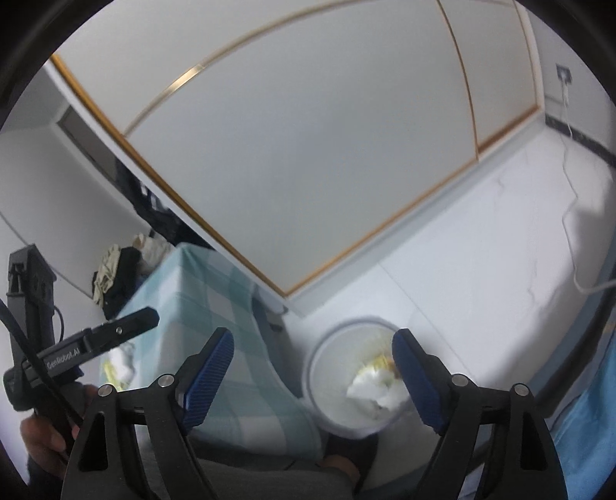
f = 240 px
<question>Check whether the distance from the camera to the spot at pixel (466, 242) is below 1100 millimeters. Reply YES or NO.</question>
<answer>YES</answer>
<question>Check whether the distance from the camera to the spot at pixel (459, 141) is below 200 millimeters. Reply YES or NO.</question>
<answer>NO</answer>
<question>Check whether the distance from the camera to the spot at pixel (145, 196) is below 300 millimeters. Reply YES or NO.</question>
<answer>NO</answer>
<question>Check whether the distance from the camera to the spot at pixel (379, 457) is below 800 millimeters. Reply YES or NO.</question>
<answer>YES</answer>
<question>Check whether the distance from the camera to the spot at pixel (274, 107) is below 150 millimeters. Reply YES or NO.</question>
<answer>NO</answer>
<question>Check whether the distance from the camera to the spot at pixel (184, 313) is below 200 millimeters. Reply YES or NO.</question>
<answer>NO</answer>
